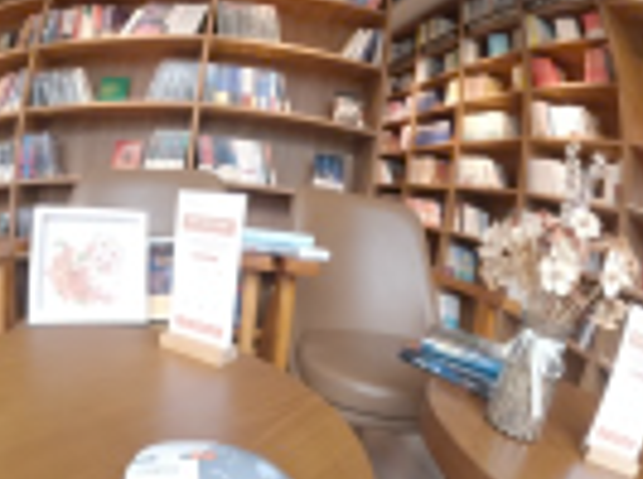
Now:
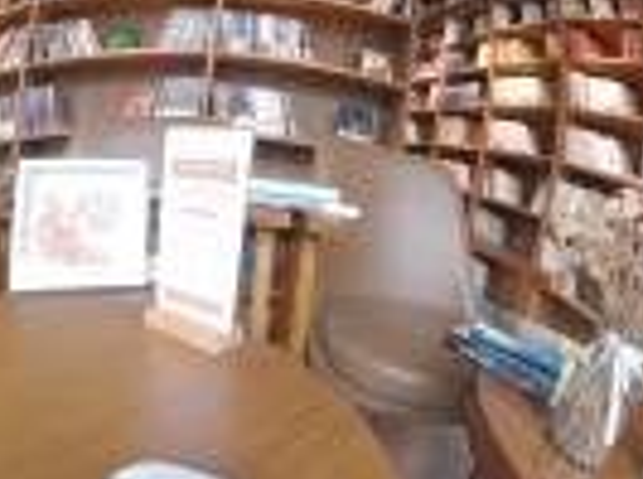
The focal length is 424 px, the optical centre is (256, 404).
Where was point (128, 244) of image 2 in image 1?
[130, 285]
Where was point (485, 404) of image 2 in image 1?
[433, 400]
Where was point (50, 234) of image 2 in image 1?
[62, 275]
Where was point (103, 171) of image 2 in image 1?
[109, 220]
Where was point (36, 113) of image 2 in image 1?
[33, 159]
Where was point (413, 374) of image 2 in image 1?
[378, 389]
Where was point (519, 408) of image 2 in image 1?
[463, 402]
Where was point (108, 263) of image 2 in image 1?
[113, 301]
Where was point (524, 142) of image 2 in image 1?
[490, 176]
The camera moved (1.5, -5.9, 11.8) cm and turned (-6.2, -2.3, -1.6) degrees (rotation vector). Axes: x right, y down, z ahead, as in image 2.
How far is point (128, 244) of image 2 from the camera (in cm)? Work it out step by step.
Same point in image 1: (130, 285)
Lens distortion: too large to triangulate
Depth by eye ≈ 80.7 cm
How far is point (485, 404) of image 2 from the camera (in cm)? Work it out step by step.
Same point in image 1: (433, 400)
Lens distortion: too large to triangulate
Depth by eye ≈ 40.9 cm
